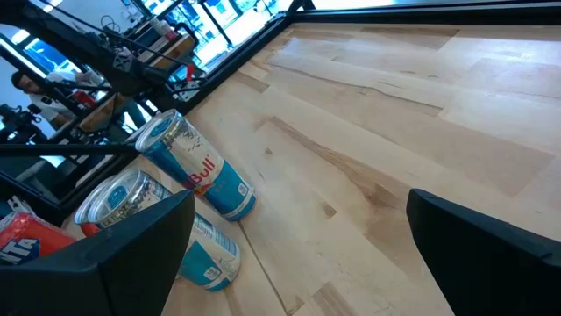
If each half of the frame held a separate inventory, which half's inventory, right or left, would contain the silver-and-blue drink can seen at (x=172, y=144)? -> left
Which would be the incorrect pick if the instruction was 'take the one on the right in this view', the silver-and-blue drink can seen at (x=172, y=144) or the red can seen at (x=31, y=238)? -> the red can
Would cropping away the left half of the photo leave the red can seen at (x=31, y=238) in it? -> no
